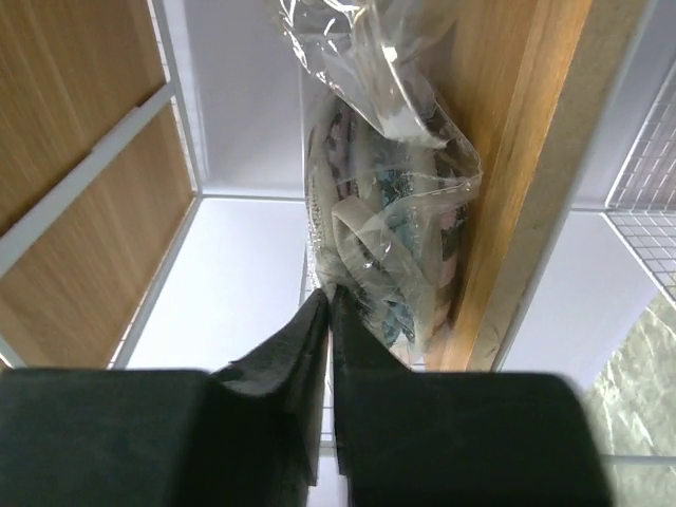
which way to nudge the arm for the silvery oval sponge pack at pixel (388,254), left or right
right
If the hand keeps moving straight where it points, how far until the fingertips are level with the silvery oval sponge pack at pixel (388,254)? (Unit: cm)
0.7
